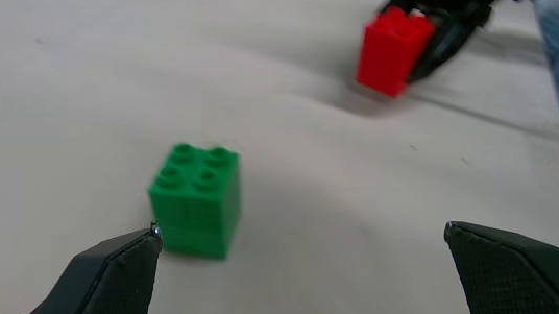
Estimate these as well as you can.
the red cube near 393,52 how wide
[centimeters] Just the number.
3.6
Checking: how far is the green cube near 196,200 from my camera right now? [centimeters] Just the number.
15.7
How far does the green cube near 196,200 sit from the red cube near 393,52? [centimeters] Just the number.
16.3
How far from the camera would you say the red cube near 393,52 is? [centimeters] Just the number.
24.4
